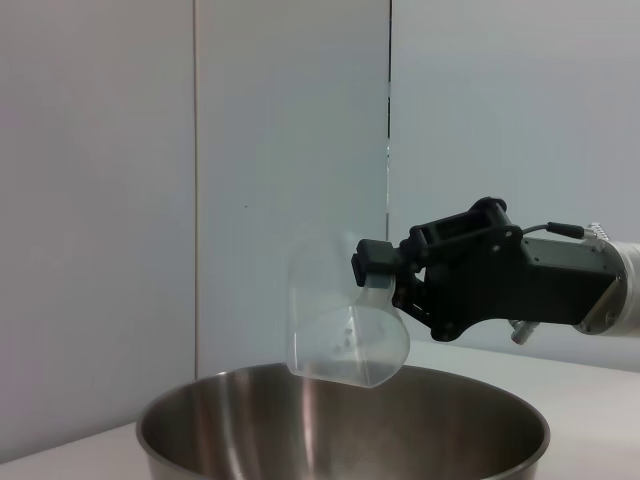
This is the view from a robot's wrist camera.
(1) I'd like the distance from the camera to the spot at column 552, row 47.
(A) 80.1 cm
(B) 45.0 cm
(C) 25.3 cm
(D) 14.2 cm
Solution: A
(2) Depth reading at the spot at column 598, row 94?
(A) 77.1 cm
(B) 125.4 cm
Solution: A
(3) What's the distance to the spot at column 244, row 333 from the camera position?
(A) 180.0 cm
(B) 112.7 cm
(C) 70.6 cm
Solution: C
